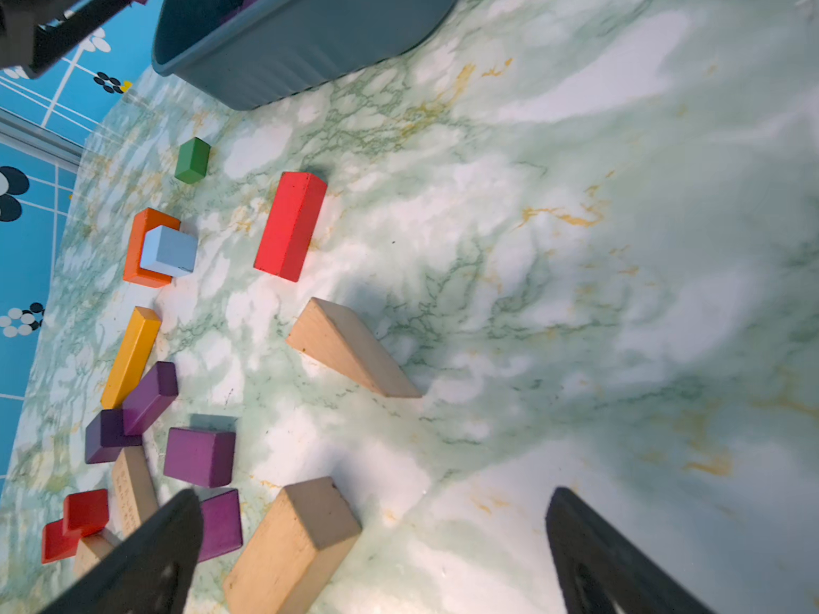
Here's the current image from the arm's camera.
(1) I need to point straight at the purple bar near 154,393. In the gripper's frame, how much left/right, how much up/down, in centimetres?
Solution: Go 15.9cm left and 8.6cm down.
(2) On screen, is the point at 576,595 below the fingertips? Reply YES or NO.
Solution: YES.
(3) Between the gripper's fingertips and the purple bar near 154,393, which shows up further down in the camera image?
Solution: In the camera image, the gripper's fingertips appear further down.
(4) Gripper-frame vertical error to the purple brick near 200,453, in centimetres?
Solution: You'd move 8.3cm down.
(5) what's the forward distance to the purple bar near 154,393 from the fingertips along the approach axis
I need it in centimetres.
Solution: 14.7cm or so.
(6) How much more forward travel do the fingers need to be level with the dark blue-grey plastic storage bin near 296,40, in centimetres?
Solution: I'd say 17.4cm.
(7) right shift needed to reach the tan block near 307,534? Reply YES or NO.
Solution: NO
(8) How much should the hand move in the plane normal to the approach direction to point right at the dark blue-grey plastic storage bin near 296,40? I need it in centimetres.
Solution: Move 4.0cm left and 12.2cm up.
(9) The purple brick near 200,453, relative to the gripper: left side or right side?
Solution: Left, judging by the image.
